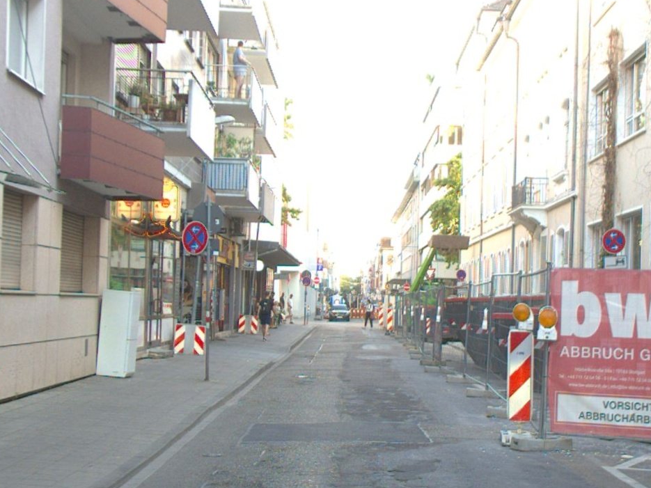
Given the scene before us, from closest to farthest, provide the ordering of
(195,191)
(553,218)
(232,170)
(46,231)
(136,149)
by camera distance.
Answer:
(46,231) < (136,149) < (195,191) < (232,170) < (553,218)

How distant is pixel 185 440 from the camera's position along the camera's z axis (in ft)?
43.7

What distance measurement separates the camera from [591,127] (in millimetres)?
33843

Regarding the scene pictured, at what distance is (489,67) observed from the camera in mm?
56512

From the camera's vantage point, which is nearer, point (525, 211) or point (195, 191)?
point (195, 191)

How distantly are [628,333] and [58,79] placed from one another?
941cm

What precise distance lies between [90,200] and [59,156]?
7.69 ft

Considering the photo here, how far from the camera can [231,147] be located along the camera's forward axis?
35.6 meters

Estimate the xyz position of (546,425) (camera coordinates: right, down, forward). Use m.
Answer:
(2.51, 1.96, 12.56)

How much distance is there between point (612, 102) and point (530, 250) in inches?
512

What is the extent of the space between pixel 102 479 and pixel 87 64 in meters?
12.4

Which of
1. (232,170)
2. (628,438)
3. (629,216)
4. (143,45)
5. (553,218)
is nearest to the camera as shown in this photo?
(628,438)

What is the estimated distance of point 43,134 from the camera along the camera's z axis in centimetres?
1636

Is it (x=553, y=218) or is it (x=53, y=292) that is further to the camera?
(x=553, y=218)

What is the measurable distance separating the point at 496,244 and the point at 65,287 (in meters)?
37.6

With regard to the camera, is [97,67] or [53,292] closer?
[53,292]

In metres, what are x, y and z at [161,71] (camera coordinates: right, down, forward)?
(-3.96, -3.97, 27.61)

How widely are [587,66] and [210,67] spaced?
11.7 metres

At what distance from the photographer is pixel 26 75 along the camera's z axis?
16431 mm

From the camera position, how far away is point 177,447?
1256cm

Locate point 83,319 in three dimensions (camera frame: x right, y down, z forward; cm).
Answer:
(-430, 128, 2010)

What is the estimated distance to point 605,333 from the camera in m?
12.3

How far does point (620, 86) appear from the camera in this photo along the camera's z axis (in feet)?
99.5
